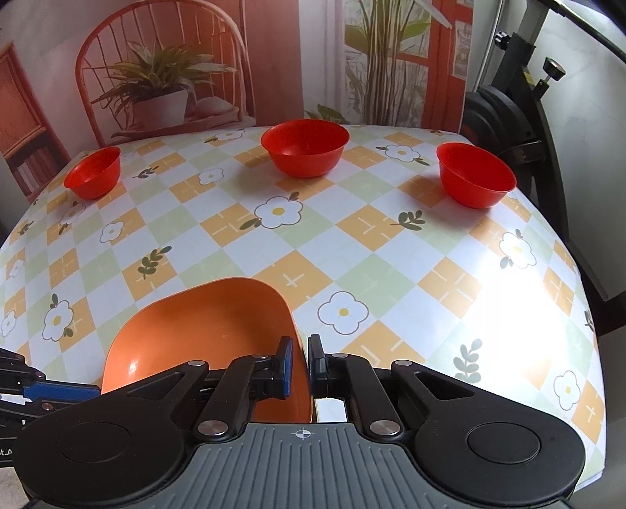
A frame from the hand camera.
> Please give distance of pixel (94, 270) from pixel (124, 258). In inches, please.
About 1.8 inches
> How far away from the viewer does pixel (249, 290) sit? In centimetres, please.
About 18.8 centimetres
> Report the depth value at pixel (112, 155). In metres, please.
About 0.414 metres
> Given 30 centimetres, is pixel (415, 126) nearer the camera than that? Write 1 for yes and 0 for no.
0
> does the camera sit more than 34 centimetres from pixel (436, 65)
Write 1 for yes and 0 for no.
1
